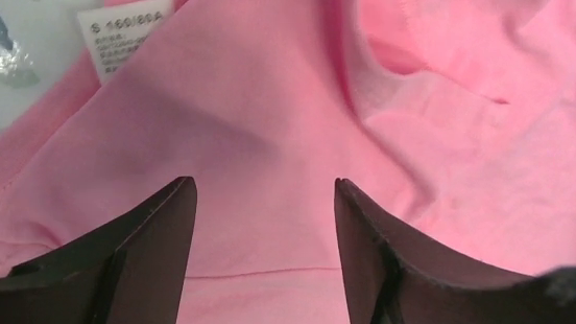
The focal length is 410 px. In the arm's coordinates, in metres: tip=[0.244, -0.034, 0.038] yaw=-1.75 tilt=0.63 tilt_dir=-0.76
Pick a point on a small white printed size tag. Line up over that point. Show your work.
Small white printed size tag: pixel (114, 30)
Going straight down, the gripper lands at: (238, 151)
Error right in the picture ~ -0.044 m
Error up in the picture ~ 0.053 m
Picture right, in the arm's axes = (cos(yaw), sin(yaw)) = (cos(-1.75), sin(-1.75)) = (-0.178, -0.984)
Picture up, in the arm's axes = (-sin(yaw), cos(yaw)) = (0.984, -0.178)
Move = error right * picture right + error up * picture up = -0.044 * (-0.178, -0.984) + 0.053 * (0.984, -0.178) = (0.060, 0.034) m
Target = tip + move = (0.244, -0.034) + (0.060, 0.034) = (0.304, 0.000) m
Distance to move = sqrt(0.060**2 + 0.034**2) = 0.069 m
Lined up before the move (within 0.02 m)? 0.069 >= 0.02, so no
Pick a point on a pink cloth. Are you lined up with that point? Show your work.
Pink cloth: pixel (391, 28)
Going straight down, the gripper lands at: (238, 151)
Error right in the picture ~ 0.075 m
Error up in the picture ~ 0.050 m
Picture right, in the arm's axes = (cos(yaw), sin(yaw)) = (cos(-1.75), sin(-1.75)) = (-0.178, -0.984)
Picture up, in the arm's axes = (-sin(yaw), cos(yaw)) = (0.984, -0.178)
Move = error right * picture right + error up * picture up = 0.075 * (-0.178, -0.984) + 0.050 * (0.984, -0.178) = (0.036, -0.083) m
Target = tip + move = (0.244, -0.034) + (0.036, -0.083) = (0.280, -0.117) m
Distance to move = sqrt(0.036**2 + (-0.083)**2) = 0.090 m
Lined up (within 0.02 m)? 0.090 >= 0.02, so no
